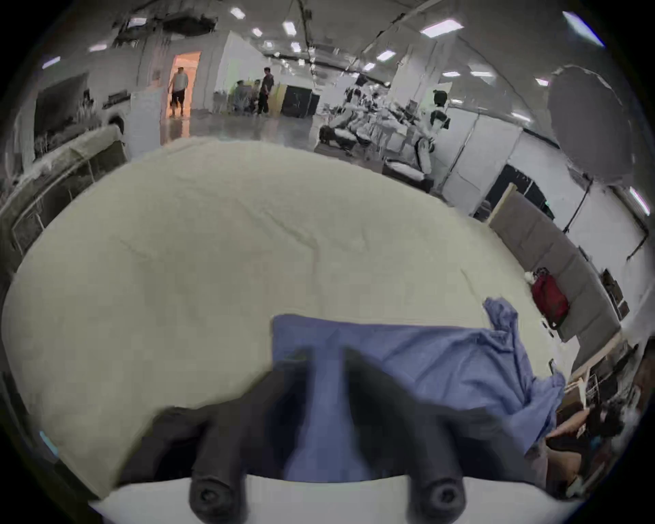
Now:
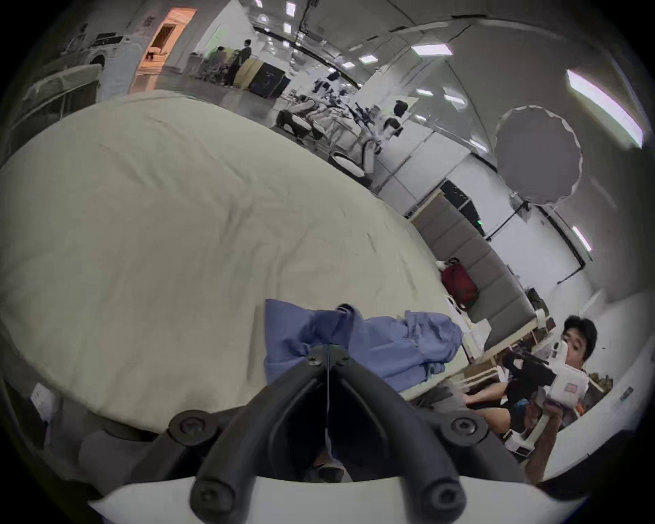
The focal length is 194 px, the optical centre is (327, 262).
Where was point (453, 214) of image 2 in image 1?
[531, 212]
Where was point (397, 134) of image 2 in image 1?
[446, 126]
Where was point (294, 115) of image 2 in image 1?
[335, 128]
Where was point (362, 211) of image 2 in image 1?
[450, 238]
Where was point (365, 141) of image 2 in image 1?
[416, 141]
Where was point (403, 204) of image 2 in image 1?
[469, 199]
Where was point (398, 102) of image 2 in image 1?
[435, 92]
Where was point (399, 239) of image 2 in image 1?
[490, 261]
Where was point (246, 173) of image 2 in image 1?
[310, 235]
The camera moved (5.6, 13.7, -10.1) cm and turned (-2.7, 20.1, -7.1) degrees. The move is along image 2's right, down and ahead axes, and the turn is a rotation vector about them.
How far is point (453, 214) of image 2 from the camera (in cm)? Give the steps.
Match in image 1: (531, 212)
Lens distortion: too large to triangulate
Depth ≈ 116.0 cm
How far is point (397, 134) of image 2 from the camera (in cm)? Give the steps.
Match in image 1: (446, 126)
Lens distortion: too large to triangulate
Depth ≈ 218.7 cm
